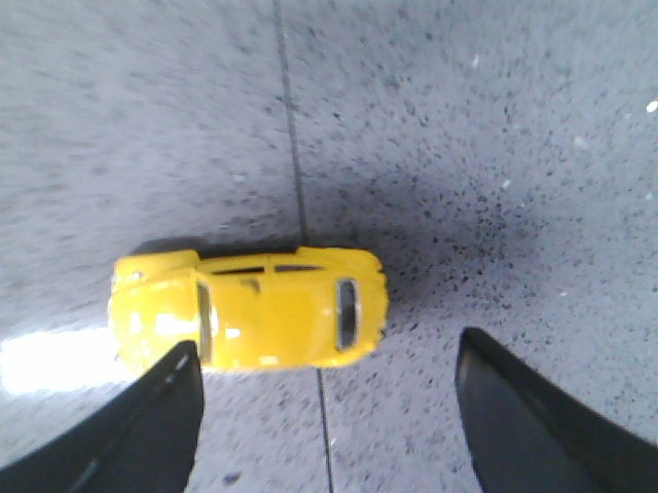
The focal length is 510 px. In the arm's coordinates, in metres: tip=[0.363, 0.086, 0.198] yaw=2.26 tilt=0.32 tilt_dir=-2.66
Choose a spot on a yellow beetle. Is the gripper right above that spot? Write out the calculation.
Yellow beetle: pixel (306, 307)
Going straight down, the gripper lands at: (326, 324)
Error right in the picture: about -0.007 m
Error up in the picture: about 0.006 m
Picture right, in the arm's axes = (cos(yaw), sin(yaw)) = (cos(2.26), sin(2.26)) = (-0.636, 0.772)
Picture up, in the arm's axes = (-sin(yaw), cos(yaw)) = (-0.772, -0.636)
Move = error right * picture right + error up * picture up = -0.007 * (-0.636, 0.772) + 0.006 * (-0.772, -0.636) = (0.000, -0.009) m
Goal = tip + move = (0.363, 0.086) + (0.000, -0.009) = (0.363, 0.077) m
Length of the move = sqrt(0.000^2 + (-0.009)^2) = 0.009 m
Lined up (within 0.02 m)? 0.009 < 0.02, so yes
